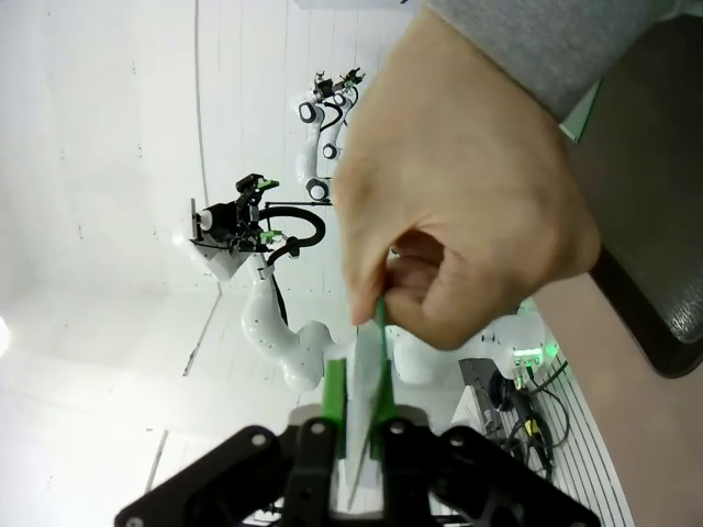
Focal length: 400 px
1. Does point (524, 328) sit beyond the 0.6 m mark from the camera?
yes
